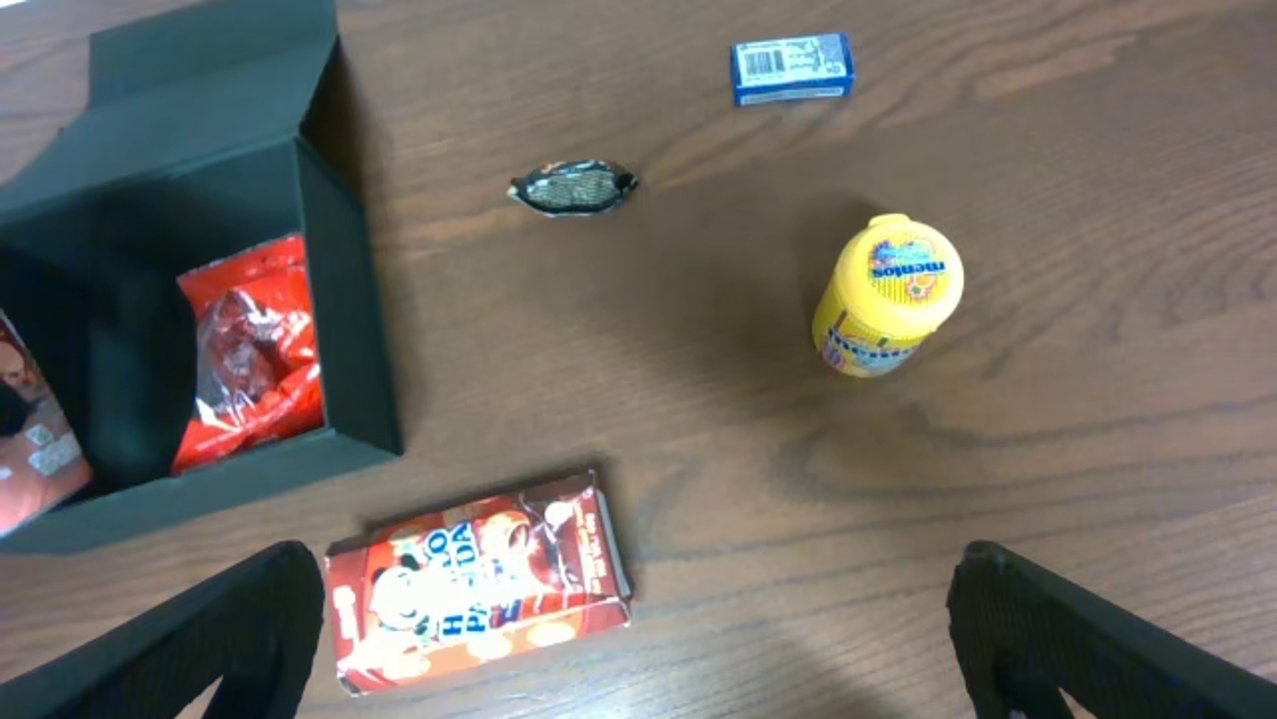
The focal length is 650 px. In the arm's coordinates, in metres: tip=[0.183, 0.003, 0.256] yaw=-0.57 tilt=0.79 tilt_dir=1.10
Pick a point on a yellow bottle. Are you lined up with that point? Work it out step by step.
Yellow bottle: pixel (892, 292)
Where the gripper would land, going straight down: (683, 597)
Offset right in the picture ≈ 0.099 m
Offset up in the picture ≈ 0.130 m
Picture right, in the arm's axes = (cos(yaw), sin(yaw)) = (cos(-0.57), sin(-0.57)) = (0.842, -0.540)
Picture up, in the arm's axes = (-sin(yaw), cos(yaw)) = (0.540, 0.842)
Move = offset right × picture right + offset up × picture up = 0.099 × (0.842, -0.540) + 0.130 × (0.540, 0.842) = (0.154, 0.056) m
Target = tip + move = (0.183, 0.003) + (0.154, 0.056) = (0.337, 0.059) m
Distance to move = √(0.154² + 0.056²) = 0.164 m
Lined up (within 0.02 m)? 0.164 ≥ 0.02, so no
